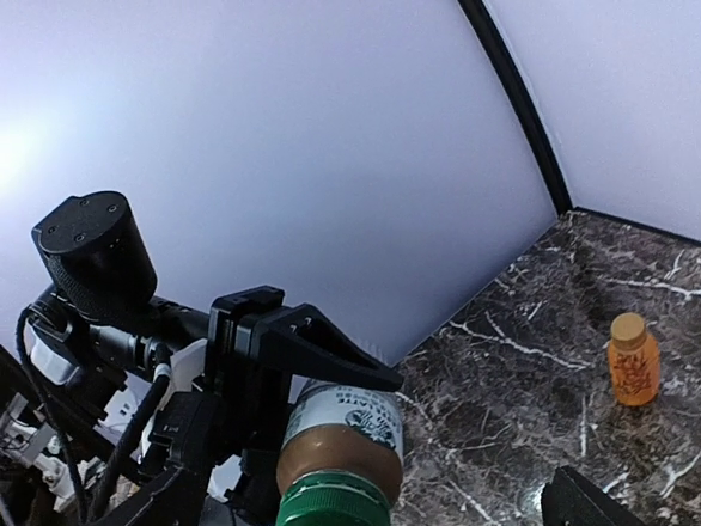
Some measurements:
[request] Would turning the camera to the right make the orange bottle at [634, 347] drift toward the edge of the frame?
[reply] no
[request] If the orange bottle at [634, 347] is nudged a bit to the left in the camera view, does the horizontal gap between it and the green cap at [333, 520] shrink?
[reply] yes
